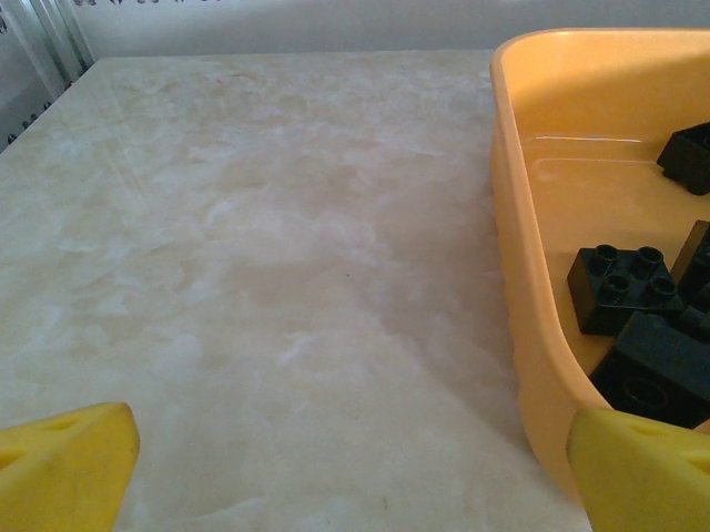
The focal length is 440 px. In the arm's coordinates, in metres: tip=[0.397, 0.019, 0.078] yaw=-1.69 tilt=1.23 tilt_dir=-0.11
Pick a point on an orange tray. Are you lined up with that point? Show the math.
Orange tray: pixel (592, 102)
Spot straight below the gripper: (353, 516)
Offset right in the picture ~ 0.136 m
Offset up in the picture ~ 0.202 m
Picture right, in the arm's axes = (cos(yaw), sin(yaw)) = (cos(-1.69), sin(-1.69)) = (-0.119, -0.993)
Picture up, in the arm's axes = (-sin(yaw), cos(yaw)) = (0.993, -0.119)
Move = offset right * picture right + offset up * picture up = 0.136 * (-0.119, -0.993) + 0.202 * (0.993, -0.119) = (0.184, -0.159) m
New position = tip + move = (0.397, 0.019) + (0.184, -0.159) = (0.581, -0.140) m
Distance to move = sqrt(0.184**2 + (-0.159)**2) = 0.243 m
Lined up (within 0.02 m)? 0.243 >= 0.02, so no
